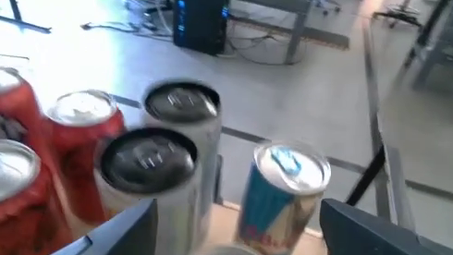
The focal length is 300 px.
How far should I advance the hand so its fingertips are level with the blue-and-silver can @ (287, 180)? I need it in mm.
78
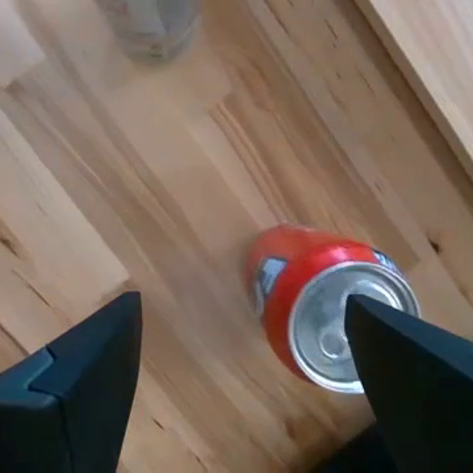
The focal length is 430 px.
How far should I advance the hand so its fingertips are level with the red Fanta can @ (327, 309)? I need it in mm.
55
